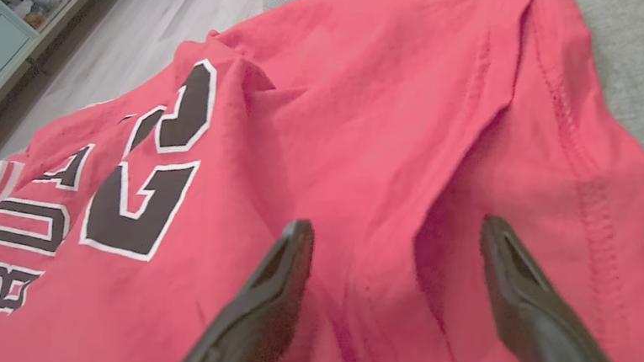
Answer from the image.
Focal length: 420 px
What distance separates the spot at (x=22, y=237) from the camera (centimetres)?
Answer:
Somewhere near 22.3 cm.
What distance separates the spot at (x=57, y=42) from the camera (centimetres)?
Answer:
Somewhere near 257.6 cm.
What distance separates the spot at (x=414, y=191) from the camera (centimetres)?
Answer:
Somewhere near 11.4 cm.
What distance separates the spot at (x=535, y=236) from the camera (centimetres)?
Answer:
Somewhere near 9.5 cm.
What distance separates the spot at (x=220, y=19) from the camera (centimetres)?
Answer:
Somewhere near 151.2 cm.
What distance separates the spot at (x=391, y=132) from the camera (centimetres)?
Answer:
Somewhere near 13.9 cm.
